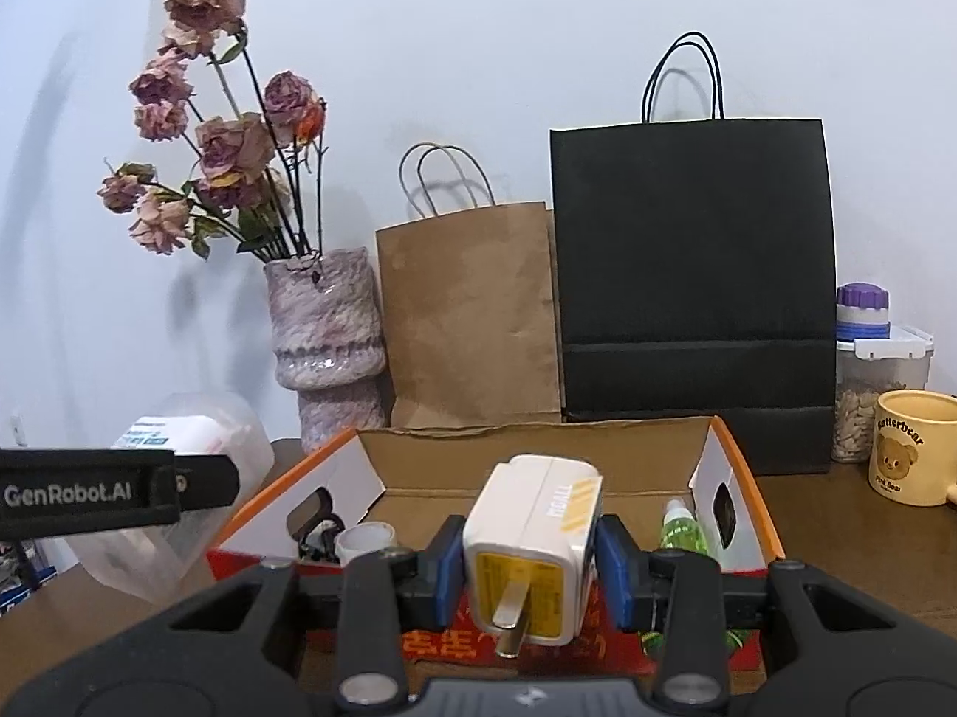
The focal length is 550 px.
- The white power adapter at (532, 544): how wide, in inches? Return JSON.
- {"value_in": 1.2}
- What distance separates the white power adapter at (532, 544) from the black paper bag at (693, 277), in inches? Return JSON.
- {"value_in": 15.8}
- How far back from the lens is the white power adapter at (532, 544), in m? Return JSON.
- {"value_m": 0.126}
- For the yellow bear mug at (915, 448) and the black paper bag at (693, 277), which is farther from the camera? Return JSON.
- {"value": "black paper bag"}
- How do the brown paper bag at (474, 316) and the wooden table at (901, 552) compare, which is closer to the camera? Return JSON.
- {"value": "wooden table"}
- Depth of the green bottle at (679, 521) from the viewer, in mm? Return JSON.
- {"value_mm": 368}
